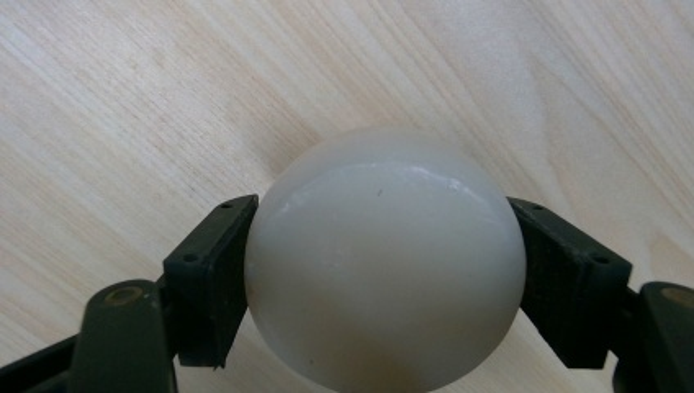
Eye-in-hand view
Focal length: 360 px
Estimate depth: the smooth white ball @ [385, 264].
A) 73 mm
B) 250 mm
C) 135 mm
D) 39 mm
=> A
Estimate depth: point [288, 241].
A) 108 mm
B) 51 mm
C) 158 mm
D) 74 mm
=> D
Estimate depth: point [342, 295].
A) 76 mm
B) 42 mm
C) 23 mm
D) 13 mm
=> A
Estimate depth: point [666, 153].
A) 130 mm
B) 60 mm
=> A
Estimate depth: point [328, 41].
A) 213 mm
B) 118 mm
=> B
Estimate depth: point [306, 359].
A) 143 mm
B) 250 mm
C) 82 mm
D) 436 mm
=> C
